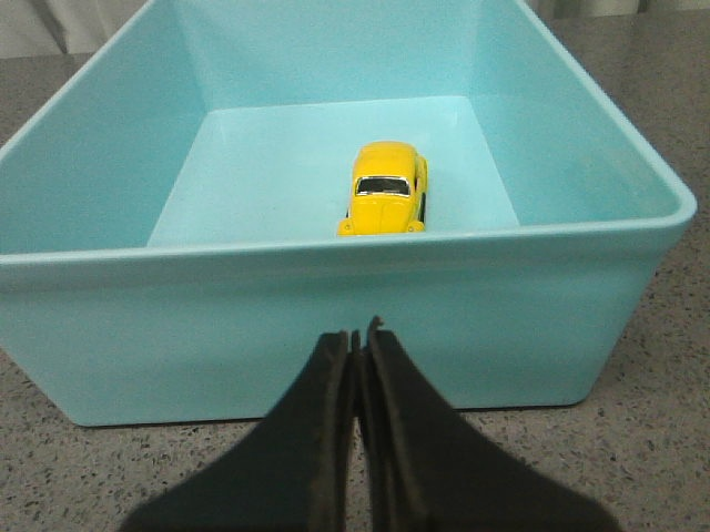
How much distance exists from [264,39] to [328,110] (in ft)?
0.240

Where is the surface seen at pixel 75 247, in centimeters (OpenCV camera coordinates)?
(-12.2, 0.3, 23.9)

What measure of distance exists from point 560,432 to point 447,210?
15.4 centimetres

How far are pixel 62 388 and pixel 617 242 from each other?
0.199 m

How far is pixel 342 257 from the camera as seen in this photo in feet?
0.521

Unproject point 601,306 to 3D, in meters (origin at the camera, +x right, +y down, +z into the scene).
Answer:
(0.080, 0.021, 0.179)

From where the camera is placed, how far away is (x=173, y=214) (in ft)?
1.127

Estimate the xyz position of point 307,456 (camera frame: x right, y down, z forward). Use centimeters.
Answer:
(-0.6, 2.8, 7.0)

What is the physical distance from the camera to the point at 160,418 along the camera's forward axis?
0.223 meters

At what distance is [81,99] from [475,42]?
284 mm

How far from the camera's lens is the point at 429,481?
0.064 m

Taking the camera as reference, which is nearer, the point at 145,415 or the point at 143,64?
the point at 145,415

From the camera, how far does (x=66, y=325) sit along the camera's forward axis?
179 mm

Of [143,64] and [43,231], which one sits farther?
[143,64]

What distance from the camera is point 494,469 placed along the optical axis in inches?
2.64

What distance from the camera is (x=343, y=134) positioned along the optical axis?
41.5 centimetres

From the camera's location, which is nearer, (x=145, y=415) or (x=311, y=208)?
(x=145, y=415)

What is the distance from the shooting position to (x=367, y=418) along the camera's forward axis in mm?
106

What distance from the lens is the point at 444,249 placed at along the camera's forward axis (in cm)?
15.8

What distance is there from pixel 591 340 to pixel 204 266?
0.440ft

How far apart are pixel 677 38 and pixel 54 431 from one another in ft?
1.962

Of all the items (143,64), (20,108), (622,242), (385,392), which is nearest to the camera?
(385,392)

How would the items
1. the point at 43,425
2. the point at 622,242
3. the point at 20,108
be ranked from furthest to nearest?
the point at 20,108 → the point at 43,425 → the point at 622,242
